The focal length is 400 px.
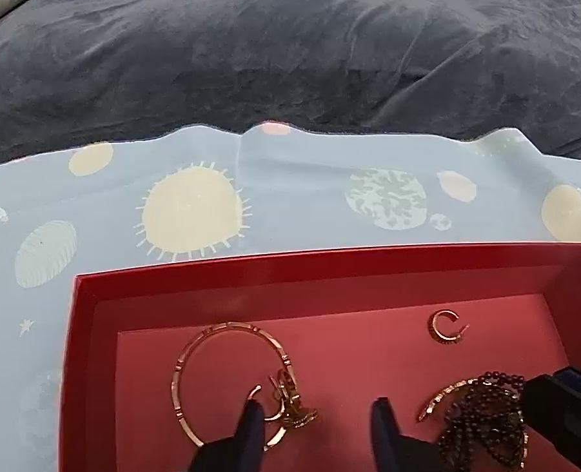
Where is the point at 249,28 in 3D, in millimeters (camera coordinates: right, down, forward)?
(-69, -340, 581)

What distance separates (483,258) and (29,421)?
22.6cm

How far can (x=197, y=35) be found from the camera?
0.576 meters

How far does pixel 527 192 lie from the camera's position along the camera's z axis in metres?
0.246

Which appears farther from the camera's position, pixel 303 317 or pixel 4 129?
pixel 4 129

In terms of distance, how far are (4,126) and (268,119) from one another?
51.6cm

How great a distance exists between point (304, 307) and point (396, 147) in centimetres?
14.5

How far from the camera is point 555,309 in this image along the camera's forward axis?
184mm

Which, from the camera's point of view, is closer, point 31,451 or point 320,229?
point 31,451

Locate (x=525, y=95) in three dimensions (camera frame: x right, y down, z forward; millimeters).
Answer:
(448, -296, 648)

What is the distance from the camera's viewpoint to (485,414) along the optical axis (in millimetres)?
148

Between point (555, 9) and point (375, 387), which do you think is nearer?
point (375, 387)

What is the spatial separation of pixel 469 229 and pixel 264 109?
522 millimetres

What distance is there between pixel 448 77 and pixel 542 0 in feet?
1.549

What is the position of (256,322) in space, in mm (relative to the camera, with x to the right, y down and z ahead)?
(-16, 40, 180)

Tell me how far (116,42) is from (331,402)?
25.78 inches

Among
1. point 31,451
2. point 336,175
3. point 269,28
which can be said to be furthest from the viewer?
point 269,28

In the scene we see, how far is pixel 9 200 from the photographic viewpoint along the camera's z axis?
0.231m

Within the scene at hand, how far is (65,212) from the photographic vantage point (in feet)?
0.732

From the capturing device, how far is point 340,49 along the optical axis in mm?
606

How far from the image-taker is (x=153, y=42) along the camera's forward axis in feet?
1.882

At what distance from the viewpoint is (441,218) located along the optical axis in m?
0.231

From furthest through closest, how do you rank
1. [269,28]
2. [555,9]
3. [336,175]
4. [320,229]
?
[555,9] → [269,28] → [336,175] → [320,229]
